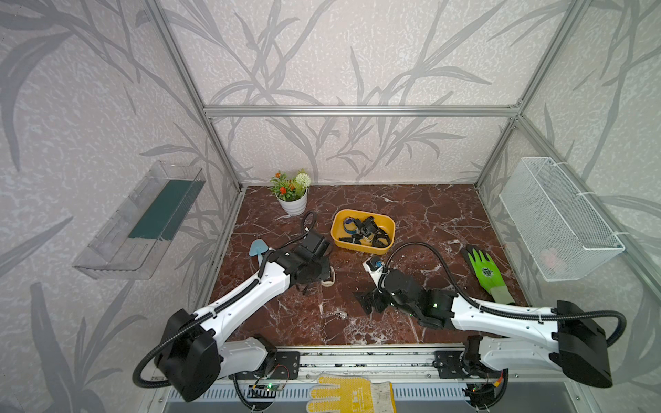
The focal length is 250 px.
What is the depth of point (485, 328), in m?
0.510
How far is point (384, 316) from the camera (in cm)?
84.6
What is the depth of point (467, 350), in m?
0.672
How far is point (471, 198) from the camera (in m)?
1.184
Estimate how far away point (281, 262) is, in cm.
57.6
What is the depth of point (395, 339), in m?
0.801
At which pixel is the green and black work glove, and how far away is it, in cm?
(486, 271), 92.3 cm
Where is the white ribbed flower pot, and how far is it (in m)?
(296, 207), 1.064 m
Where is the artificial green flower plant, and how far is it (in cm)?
(287, 189), 100.4 cm
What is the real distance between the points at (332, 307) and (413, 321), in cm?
27.3
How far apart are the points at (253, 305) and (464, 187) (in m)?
1.090
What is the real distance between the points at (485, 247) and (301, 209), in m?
0.769
